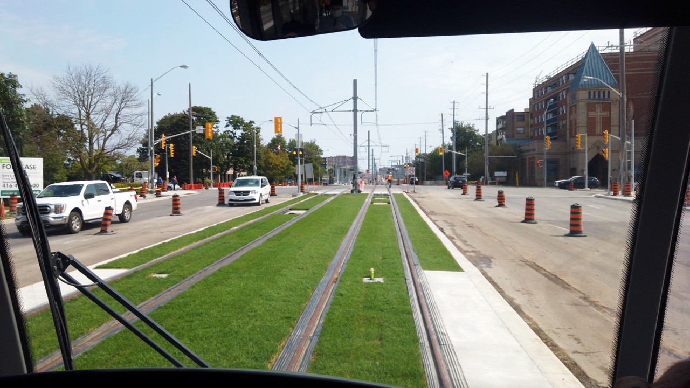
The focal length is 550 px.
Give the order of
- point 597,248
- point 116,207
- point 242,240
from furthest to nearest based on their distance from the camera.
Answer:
point 116,207
point 242,240
point 597,248

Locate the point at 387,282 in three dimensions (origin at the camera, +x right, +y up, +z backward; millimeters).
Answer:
(768, -1599, -10023)

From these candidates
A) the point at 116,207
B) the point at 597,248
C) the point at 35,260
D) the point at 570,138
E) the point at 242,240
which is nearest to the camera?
the point at 35,260

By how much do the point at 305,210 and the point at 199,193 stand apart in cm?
2098

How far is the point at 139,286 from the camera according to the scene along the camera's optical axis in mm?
9312

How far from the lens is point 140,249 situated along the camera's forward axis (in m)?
14.2

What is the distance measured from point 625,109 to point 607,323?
390 cm

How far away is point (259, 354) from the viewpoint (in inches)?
230

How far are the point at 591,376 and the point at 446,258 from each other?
25.2 feet

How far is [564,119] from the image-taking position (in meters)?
6.53

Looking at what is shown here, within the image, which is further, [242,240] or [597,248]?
[242,240]

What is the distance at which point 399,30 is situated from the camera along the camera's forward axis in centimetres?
303

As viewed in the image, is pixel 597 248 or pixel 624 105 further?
pixel 597 248

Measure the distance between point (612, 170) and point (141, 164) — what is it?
7342 millimetres

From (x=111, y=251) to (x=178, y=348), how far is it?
11817 millimetres

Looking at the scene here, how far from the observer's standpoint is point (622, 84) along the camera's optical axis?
438 cm

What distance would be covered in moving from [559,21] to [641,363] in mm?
2314

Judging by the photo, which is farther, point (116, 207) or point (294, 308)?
point (116, 207)

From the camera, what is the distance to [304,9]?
241 cm

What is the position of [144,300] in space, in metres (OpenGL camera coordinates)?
(-3.02, -1.61, -8.32)

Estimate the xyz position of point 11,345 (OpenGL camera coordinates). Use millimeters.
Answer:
(-2085, -949, -3455)

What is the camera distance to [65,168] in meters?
5.37

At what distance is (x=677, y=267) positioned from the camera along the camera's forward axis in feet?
11.9
